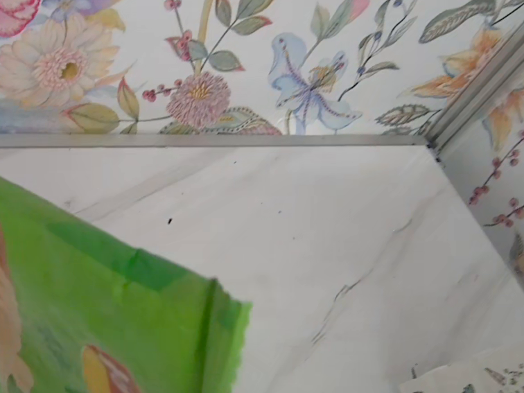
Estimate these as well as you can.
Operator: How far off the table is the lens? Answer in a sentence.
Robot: It's 421 mm up.
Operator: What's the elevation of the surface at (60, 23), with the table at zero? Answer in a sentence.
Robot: Its height is 121 mm.
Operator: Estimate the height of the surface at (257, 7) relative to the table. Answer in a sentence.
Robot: It's 161 mm up.
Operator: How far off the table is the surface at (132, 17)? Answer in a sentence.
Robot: It's 134 mm up.
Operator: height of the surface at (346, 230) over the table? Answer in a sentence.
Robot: Its height is 0 mm.
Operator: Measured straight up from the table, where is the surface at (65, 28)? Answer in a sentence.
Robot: Its height is 116 mm.
